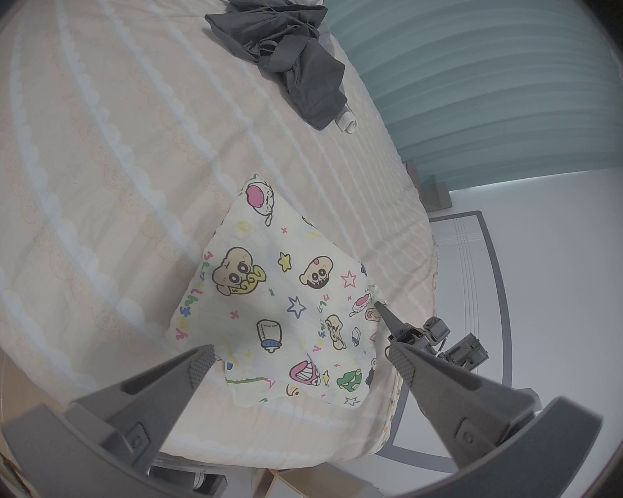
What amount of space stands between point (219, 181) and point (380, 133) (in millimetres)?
899

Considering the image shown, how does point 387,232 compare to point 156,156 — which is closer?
point 156,156

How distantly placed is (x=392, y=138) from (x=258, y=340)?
158.7cm

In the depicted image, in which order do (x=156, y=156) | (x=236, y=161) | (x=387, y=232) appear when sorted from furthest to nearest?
(x=387, y=232), (x=236, y=161), (x=156, y=156)

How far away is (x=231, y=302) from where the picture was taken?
5.82 inches

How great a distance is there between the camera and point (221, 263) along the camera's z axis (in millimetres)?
154

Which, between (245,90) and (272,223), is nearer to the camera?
(272,223)

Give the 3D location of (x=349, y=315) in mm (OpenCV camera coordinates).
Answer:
(56, 98, 263)

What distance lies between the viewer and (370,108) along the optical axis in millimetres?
774

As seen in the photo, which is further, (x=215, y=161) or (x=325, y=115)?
(x=325, y=115)

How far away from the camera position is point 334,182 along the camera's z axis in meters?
0.367

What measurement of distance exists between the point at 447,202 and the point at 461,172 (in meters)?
0.328

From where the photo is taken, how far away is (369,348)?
0.289 metres

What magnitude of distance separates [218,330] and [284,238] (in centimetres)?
11.7

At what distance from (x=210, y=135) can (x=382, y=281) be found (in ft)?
1.554

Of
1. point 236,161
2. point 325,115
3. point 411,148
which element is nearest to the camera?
point 236,161

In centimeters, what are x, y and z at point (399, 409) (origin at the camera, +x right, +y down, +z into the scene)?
(35.8, 63.1, 55.1)

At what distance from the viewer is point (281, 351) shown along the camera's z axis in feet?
0.549

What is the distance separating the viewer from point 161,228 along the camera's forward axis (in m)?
0.133

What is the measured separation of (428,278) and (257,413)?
2.147 ft

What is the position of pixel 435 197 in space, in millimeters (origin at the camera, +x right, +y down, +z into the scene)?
(977, -412, 1299)

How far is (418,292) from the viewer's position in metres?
0.548

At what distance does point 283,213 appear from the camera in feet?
0.688
